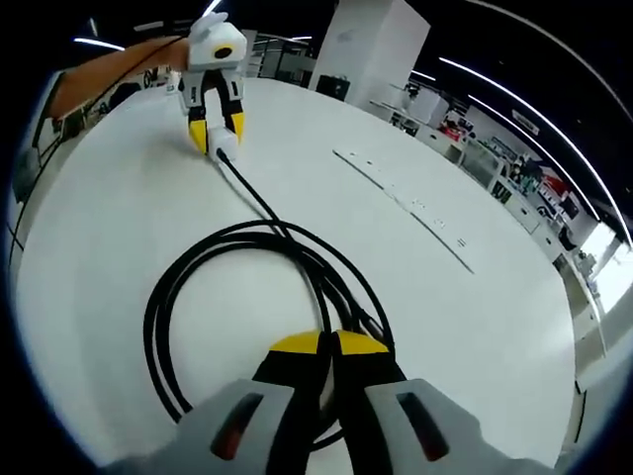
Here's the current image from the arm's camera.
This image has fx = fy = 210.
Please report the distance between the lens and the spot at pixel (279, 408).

4.8 centimetres

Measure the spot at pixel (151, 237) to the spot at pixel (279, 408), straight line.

17.3 centimetres

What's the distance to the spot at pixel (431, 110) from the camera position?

172.6 centimetres

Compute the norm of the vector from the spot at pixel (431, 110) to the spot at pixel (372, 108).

117.5 centimetres

